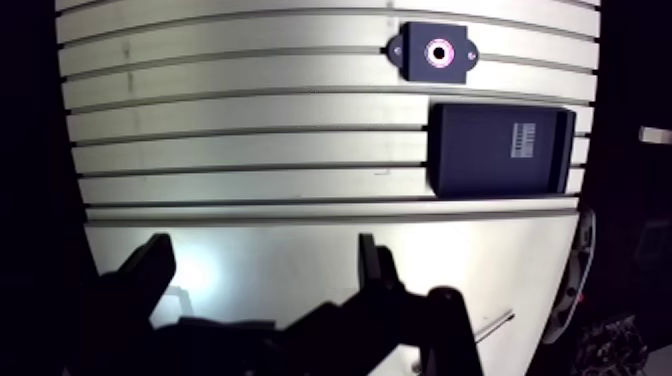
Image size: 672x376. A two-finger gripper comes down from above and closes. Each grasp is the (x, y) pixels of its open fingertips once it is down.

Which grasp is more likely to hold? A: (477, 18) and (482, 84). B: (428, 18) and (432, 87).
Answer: B

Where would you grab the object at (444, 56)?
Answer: [[425, 17], [425, 87]]

